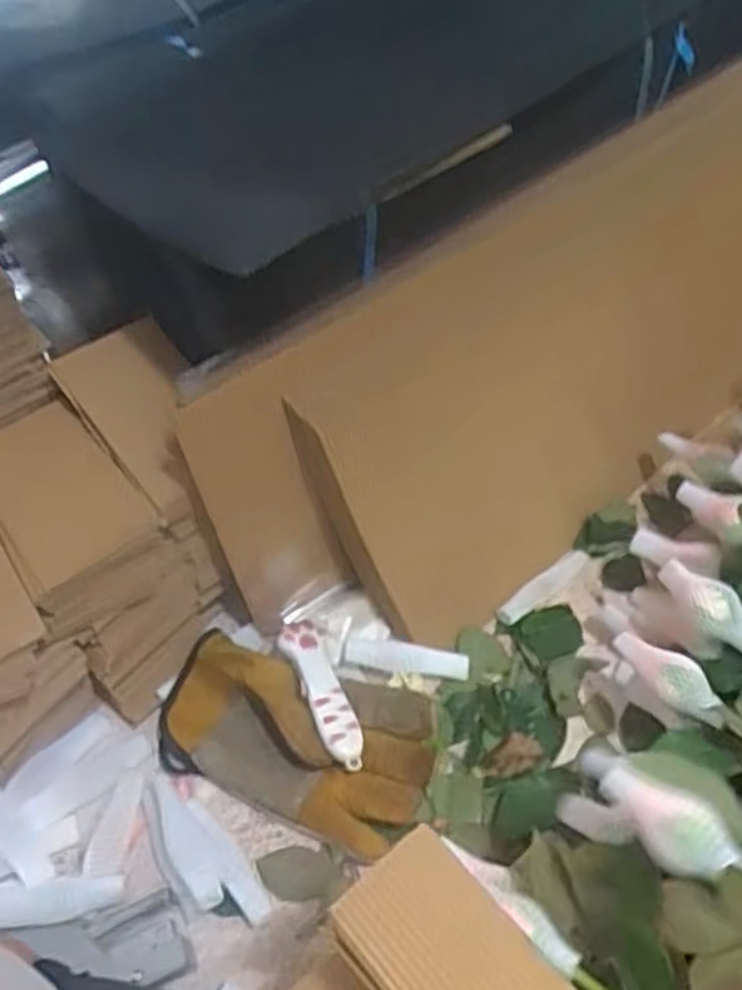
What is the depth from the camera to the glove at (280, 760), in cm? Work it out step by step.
Edges: (174, 680), (424, 798)
Real span parallel to the image plane ≈ 19.2 cm
Span in pixels = √((424 - 174)² + (798 - 680)²) = 276 px
Focal length ≈ 860 px
Depth = focal length · real span / span in pixels = 860 · 19.2 / 276 = 59.8 cm
